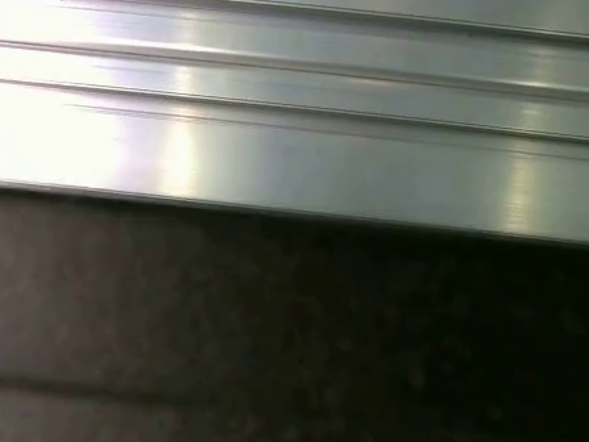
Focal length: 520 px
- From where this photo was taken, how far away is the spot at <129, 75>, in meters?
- It's roughly 0.199m from the lens.
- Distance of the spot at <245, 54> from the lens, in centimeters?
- Approximately 19.8cm.
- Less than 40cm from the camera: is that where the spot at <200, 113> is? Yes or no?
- Yes
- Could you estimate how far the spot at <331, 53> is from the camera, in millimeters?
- It's 197mm away.
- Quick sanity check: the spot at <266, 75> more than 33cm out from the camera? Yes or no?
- No
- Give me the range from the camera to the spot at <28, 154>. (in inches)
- About 7.7in.
